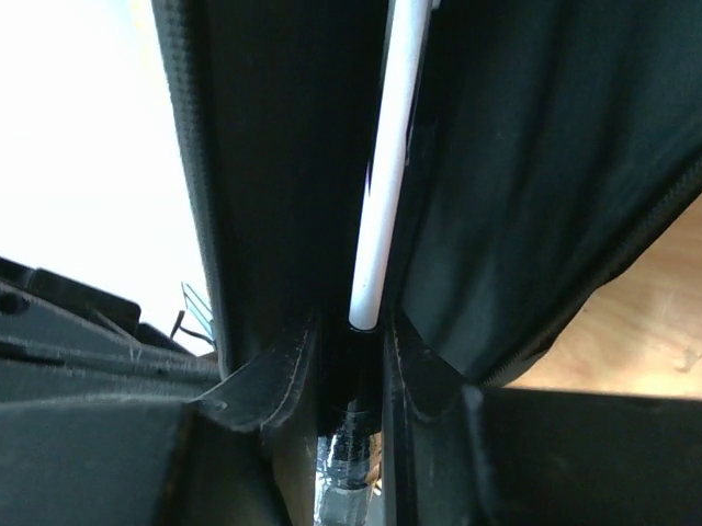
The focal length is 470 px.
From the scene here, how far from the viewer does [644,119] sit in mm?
125

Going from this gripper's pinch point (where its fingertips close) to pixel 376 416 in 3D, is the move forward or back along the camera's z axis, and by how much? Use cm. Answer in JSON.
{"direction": "back", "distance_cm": 2.4}

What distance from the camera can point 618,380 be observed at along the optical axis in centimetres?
15.4

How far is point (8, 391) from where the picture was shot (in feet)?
0.478

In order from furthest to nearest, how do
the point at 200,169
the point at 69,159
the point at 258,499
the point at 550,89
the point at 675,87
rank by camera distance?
the point at 69,159 > the point at 550,89 > the point at 675,87 > the point at 200,169 > the point at 258,499

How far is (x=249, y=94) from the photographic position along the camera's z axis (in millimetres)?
92

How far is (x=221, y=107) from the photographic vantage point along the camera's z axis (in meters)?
0.088

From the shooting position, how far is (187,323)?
2.614ft

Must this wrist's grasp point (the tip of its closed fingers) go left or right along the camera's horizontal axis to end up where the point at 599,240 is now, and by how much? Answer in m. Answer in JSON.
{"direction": "right", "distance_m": 0.082}

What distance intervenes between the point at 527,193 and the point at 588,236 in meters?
0.024

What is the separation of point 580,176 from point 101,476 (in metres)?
0.146

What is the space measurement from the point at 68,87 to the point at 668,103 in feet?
2.547

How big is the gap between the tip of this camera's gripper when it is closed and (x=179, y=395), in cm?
5.7

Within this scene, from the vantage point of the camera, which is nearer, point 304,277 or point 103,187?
point 304,277

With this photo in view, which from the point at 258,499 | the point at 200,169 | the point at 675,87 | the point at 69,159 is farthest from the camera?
the point at 69,159

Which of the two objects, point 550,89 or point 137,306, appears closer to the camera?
point 550,89

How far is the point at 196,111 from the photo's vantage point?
84mm

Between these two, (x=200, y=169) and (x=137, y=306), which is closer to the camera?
(x=200, y=169)

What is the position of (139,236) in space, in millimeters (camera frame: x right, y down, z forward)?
(-352, -45, 780)

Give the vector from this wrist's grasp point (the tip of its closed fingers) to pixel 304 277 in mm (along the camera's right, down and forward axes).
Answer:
(-7, -13, -20)

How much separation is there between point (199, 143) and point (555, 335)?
140 mm

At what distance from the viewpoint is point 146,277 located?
80.4 cm

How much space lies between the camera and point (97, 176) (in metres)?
0.727

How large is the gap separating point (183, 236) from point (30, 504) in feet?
2.739

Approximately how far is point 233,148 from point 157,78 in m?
0.746

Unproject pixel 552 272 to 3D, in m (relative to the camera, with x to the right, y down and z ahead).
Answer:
(0.068, 0.003, 0.158)

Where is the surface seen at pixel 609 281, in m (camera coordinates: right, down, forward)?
(0.082, 0.006, 0.149)
